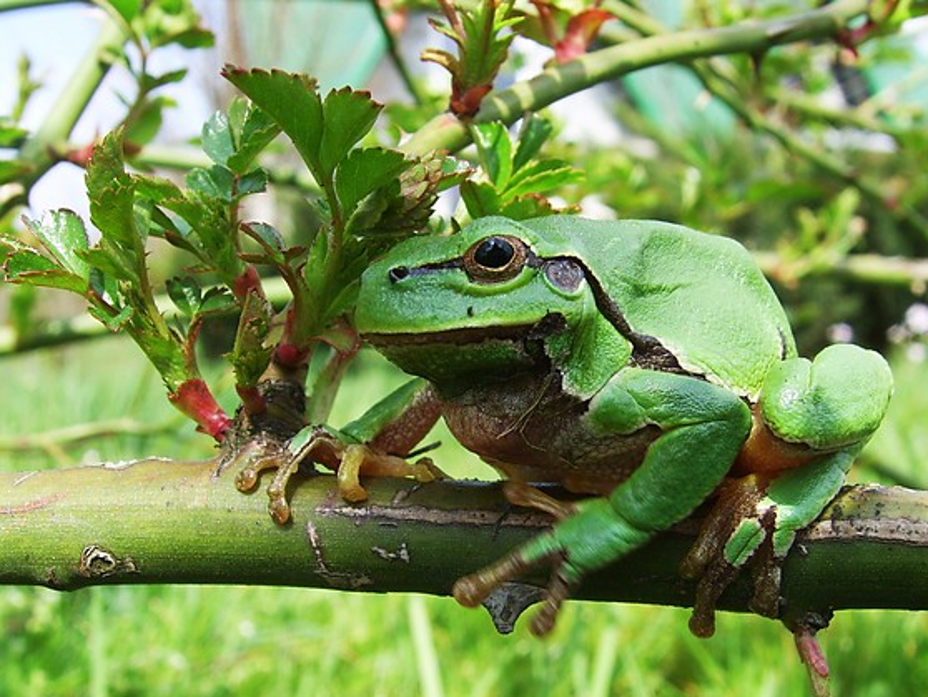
**How far does the green tree frog lie from the point of view of this shot?
A: 2.6 in B: 4.7 in C: 1.4 in**
B

